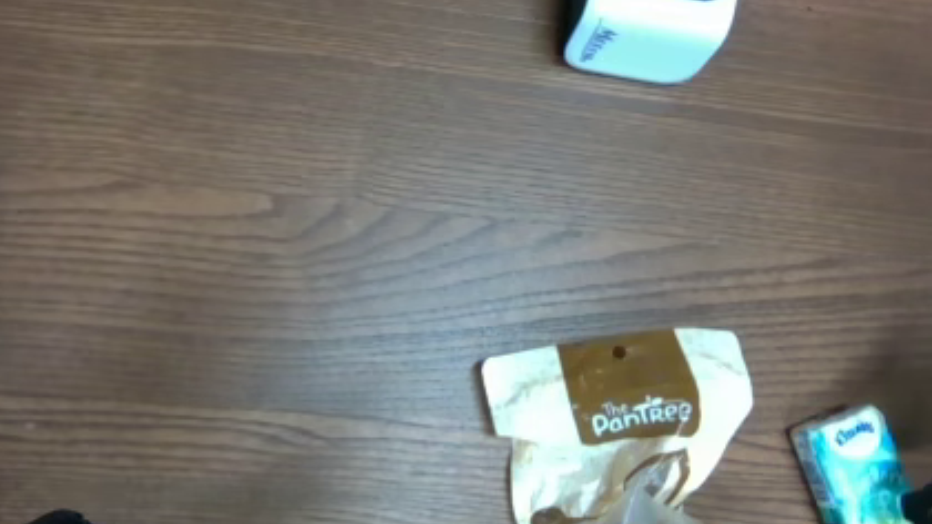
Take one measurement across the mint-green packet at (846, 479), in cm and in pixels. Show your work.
Actual size ≈ 5.6 cm
Opposite edges: (813, 492), (900, 459)
Apparent size = sqrt((900 - 813)^2 + (492 - 459)^2) = 93 px
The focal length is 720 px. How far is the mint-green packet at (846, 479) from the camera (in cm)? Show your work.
Distance from the camera = focal length * actual size / apparent size = 720 * 5.6 / 93 = 43.4 cm
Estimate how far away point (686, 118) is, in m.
0.475
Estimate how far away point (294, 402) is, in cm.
40.5
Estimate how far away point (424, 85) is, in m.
0.445
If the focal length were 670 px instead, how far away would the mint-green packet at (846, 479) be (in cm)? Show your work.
Distance from the camera = focal length * actual size / apparent size = 670 * 5.6 / 93 = 40.3 cm
